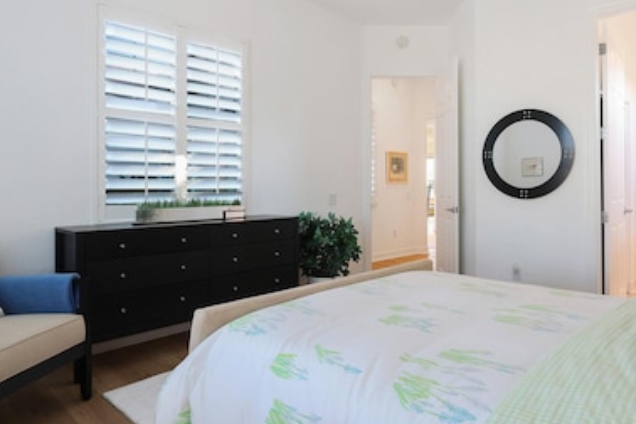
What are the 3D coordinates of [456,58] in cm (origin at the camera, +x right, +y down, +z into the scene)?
(138, -153, 423)

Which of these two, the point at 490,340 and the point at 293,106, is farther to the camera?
the point at 293,106

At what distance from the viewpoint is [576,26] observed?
330cm

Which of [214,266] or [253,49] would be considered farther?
[253,49]

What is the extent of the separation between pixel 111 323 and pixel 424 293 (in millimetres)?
1955

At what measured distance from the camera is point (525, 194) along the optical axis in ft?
11.9

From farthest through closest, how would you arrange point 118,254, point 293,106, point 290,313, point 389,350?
point 293,106, point 118,254, point 290,313, point 389,350

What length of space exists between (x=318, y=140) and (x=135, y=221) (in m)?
2.03

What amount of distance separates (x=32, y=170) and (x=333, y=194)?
2.70 meters

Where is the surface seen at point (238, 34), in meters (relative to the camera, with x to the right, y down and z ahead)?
(-0.70, -1.58, 3.88)

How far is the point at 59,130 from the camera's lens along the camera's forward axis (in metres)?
2.98

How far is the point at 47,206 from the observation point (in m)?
2.97

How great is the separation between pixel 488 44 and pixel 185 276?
125 inches

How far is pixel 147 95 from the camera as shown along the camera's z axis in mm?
3348

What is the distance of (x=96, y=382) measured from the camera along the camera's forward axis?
272cm

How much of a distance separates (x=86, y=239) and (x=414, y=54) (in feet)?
12.7

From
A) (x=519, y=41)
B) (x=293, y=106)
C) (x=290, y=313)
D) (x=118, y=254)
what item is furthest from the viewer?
(x=293, y=106)

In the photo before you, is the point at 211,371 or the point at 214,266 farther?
the point at 214,266

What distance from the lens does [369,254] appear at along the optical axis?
5.04m

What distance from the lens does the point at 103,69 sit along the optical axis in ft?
10.3

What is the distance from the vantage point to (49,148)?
2.95 m

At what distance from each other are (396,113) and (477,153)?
318 cm

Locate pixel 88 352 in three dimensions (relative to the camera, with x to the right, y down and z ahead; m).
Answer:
(-1.22, 0.74, 2.48)
